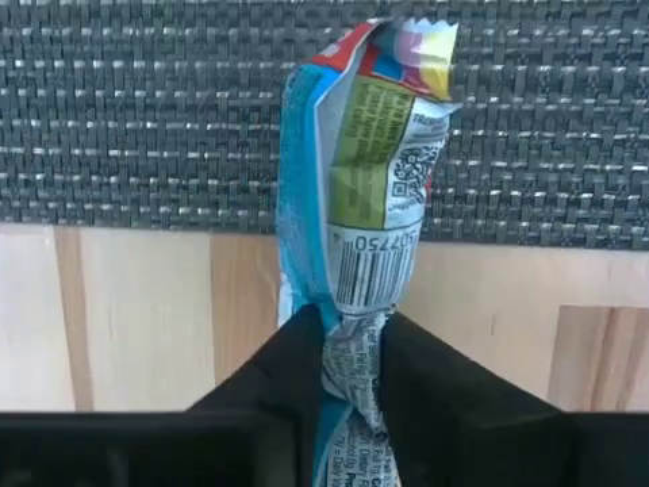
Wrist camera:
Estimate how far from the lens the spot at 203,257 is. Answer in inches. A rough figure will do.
5 in

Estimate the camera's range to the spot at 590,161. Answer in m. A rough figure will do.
0.11 m

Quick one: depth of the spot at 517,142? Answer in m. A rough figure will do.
0.11 m

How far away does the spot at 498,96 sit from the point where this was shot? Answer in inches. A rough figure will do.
4 in

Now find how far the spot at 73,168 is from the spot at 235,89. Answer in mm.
48 mm

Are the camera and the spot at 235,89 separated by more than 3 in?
yes

